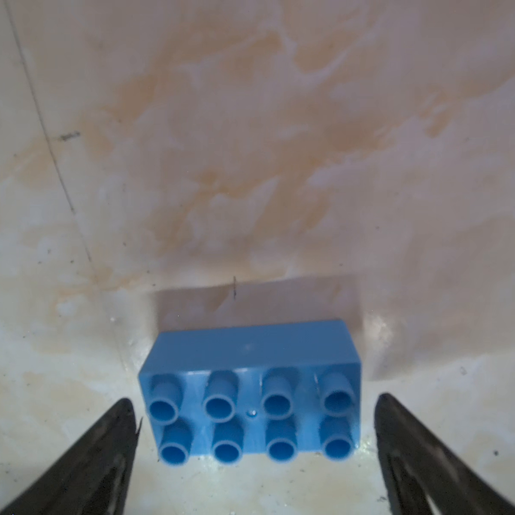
With respect to the gripper tips, the lateral displacement of the blue base brick is 0.3 centimetres left.
